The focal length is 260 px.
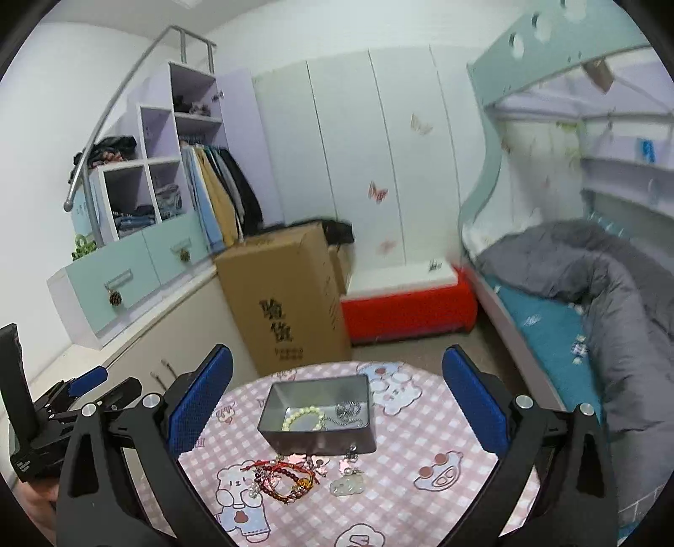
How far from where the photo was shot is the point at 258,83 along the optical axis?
4.298 feet

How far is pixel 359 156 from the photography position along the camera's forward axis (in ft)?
4.732

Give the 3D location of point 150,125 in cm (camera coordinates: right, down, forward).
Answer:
(-96.2, -77.1, 92.3)

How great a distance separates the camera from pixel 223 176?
4.086 feet

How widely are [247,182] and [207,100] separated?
0.699 m

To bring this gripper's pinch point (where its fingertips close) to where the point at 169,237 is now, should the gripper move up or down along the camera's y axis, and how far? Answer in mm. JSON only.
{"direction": "up", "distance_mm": 190}

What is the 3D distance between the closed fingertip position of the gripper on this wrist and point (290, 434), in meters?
0.222

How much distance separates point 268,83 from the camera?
51.37 inches

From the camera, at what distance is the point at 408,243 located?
1.604 m

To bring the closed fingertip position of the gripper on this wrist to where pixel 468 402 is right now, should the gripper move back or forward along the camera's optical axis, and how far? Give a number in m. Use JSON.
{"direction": "back", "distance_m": 0.050}

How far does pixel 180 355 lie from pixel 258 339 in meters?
0.423

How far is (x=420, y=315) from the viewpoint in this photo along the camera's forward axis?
1.387 meters

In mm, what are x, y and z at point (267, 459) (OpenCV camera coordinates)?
(-99, 265, 294)

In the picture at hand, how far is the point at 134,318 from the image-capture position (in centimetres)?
72.1

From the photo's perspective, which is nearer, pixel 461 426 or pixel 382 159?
pixel 461 426

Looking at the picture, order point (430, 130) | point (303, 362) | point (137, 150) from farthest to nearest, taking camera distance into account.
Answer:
point (430, 130) → point (303, 362) → point (137, 150)

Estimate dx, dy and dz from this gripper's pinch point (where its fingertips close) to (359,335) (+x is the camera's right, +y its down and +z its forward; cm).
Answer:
(13.2, 32.4, 136.2)

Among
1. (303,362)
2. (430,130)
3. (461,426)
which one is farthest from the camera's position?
(430,130)

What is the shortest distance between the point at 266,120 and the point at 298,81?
1.077 ft

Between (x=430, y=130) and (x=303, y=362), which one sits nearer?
(x=303, y=362)

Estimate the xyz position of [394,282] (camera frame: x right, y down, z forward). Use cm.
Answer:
(32.8, 4.4, 145.5)

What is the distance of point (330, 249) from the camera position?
53.55 inches

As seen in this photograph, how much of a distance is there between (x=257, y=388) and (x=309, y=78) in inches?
65.22

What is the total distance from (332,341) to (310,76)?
154.2 cm

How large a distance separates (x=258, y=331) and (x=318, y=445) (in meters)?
0.941

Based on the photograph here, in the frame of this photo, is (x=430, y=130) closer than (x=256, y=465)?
No

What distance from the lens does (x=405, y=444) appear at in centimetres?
28.0
